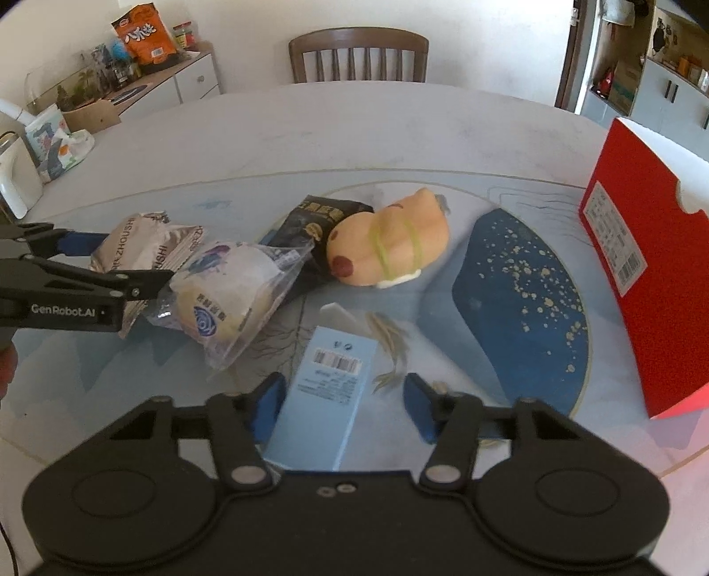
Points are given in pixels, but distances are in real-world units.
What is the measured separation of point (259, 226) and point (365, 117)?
0.228m

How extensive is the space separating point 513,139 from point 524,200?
0.140 metres

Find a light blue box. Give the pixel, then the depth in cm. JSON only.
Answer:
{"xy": [326, 390], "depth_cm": 12.9}

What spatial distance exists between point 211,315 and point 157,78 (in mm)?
935

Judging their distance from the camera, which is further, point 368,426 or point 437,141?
point 437,141

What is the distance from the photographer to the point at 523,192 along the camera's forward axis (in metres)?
0.274

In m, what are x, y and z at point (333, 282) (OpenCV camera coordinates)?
(-0.010, -0.013, 0.216)

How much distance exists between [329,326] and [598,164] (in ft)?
0.875

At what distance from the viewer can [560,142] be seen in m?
0.349

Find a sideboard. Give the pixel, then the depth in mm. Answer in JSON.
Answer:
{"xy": [151, 83], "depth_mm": 603}

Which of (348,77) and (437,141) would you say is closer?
(437,141)

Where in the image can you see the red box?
(647,284)

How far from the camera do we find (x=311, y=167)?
0.990ft

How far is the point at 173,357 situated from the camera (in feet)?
0.613

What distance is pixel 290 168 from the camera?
30.3 centimetres

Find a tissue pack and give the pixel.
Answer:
[58, 146]

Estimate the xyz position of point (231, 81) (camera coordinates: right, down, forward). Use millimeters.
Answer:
(-434, -824, 969)

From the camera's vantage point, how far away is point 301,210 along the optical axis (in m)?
0.213

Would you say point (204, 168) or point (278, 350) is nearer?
point (278, 350)

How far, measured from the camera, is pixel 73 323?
0.115 m

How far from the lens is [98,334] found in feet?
0.651
